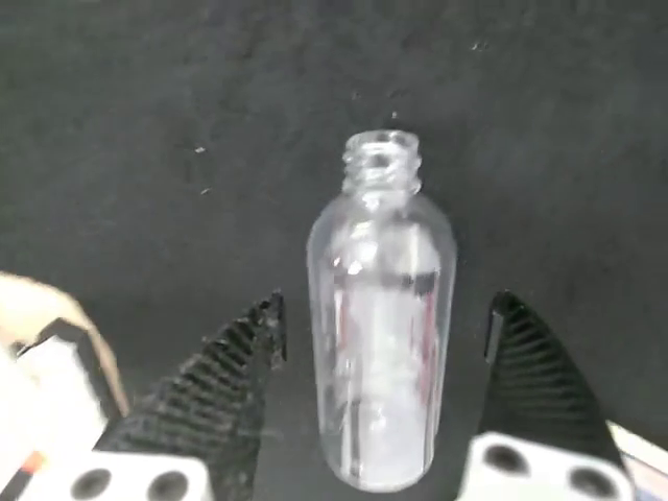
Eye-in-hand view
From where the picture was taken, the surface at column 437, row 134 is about 0.137 metres away.
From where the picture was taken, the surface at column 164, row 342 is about 0.189 metres away.
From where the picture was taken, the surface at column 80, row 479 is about 0.074 metres away.
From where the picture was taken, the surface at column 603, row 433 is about 0.080 metres away.
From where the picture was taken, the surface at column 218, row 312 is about 0.179 metres away.
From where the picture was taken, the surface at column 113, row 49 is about 0.137 metres away.
